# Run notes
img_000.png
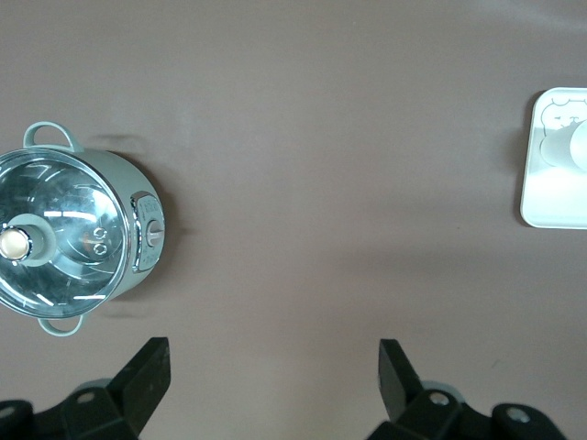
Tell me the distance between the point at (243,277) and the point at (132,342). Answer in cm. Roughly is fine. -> 25
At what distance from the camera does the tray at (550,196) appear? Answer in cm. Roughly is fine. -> 57
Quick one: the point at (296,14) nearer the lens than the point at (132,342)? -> yep
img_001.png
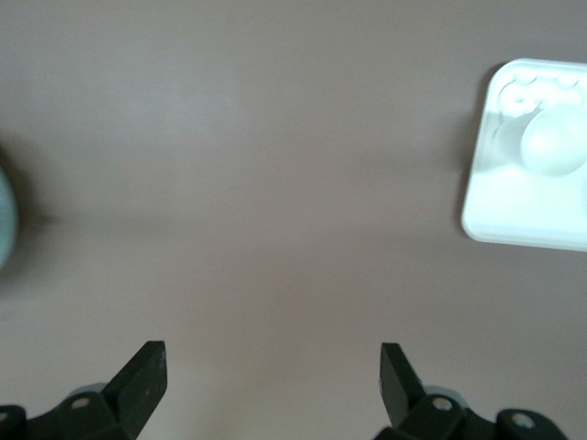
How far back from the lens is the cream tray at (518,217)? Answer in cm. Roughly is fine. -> 47
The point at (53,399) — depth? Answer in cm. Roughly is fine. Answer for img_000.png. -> 67
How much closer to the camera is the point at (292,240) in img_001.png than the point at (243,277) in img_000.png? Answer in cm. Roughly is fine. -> 13
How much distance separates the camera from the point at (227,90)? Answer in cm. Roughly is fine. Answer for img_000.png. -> 58
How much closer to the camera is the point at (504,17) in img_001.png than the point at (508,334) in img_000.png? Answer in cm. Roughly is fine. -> 19
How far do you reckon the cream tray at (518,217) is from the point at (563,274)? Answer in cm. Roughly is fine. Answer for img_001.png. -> 11
